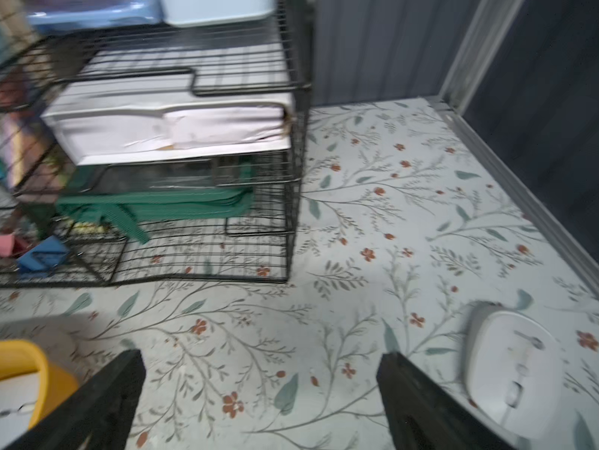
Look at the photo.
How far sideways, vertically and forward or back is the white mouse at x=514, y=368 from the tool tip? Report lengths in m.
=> 0.205 m right, 0.105 m down, 0.073 m forward
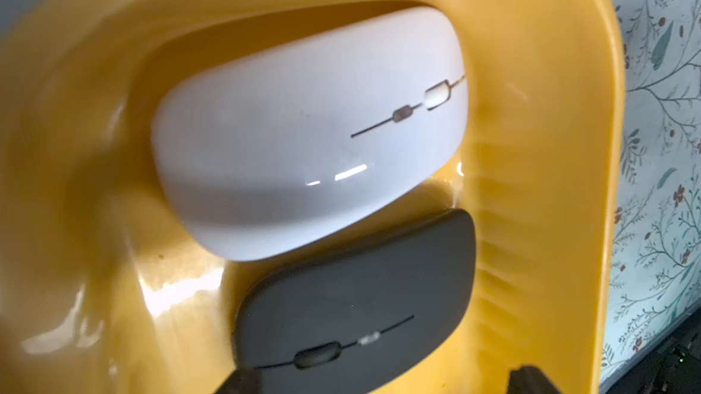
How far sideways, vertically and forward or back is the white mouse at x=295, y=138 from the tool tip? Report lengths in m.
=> 0.023 m left, 0.043 m up, 0.039 m forward
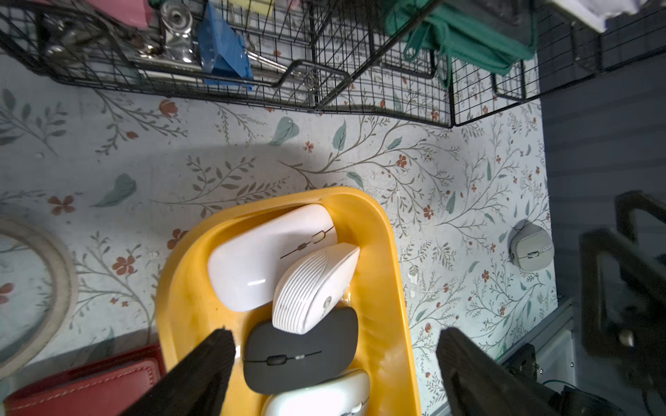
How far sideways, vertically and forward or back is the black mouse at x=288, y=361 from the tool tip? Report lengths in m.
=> 0.036 m left, 0.101 m down, 0.053 m forward
